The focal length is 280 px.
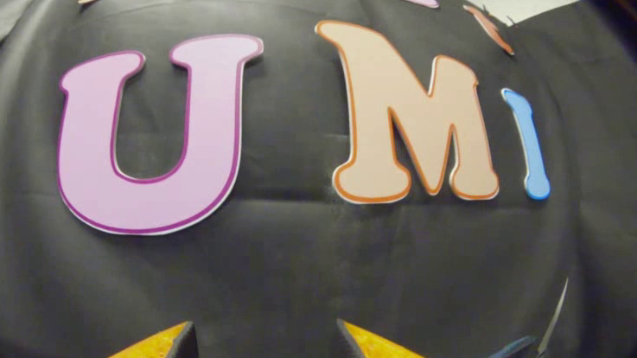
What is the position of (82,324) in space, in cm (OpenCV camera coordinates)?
(-26.0, 18.0, 19.1)

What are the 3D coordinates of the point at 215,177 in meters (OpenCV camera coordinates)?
(-0.103, -0.003, 0.272)

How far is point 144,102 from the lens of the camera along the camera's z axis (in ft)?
0.859

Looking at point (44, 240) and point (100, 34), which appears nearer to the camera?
point (44, 240)

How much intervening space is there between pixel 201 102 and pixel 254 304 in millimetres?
257

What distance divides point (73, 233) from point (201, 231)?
0.151 metres

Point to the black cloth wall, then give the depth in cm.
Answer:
(264,268), 27.1 cm

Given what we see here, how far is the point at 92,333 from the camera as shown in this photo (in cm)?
19.3

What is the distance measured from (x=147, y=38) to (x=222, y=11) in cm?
11.3

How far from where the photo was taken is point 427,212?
1.173ft

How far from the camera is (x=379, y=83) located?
14.03 inches

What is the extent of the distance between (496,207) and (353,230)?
0.281 meters

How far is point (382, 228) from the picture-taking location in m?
0.329

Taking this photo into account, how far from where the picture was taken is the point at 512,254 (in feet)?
1.341

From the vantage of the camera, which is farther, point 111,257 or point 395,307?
point 395,307

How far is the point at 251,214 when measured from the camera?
27.7 cm

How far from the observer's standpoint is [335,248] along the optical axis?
30.0 centimetres
